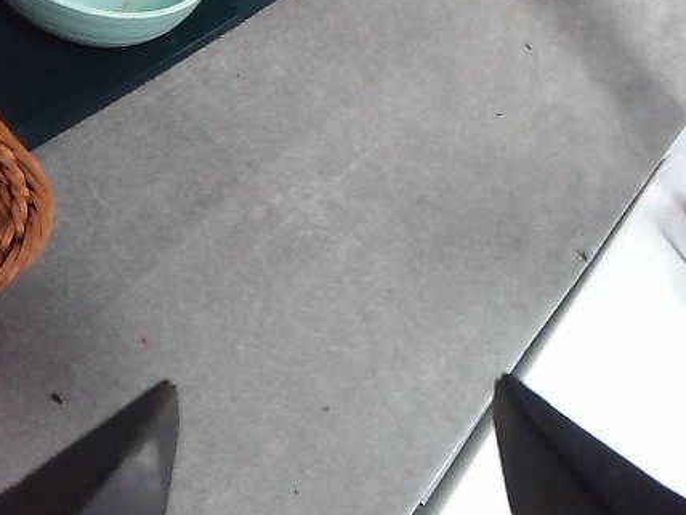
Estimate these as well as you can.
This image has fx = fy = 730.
Looking through the camera, the tray near [55, 72] is about 14.2 in away.
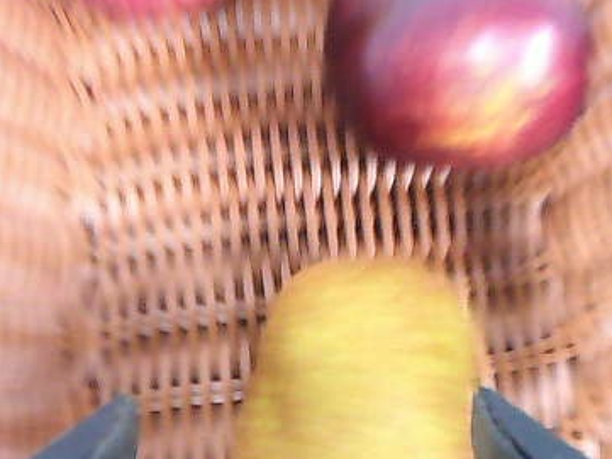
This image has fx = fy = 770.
Looking through the camera, point [31, 160] is about 7.9 in away.
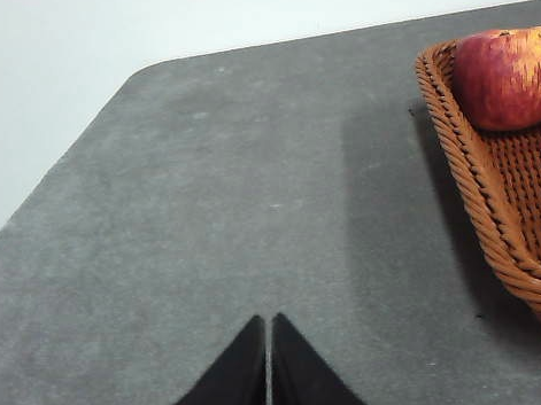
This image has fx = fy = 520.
Looking through the camera, point [275, 372] is about 4.2 in away.
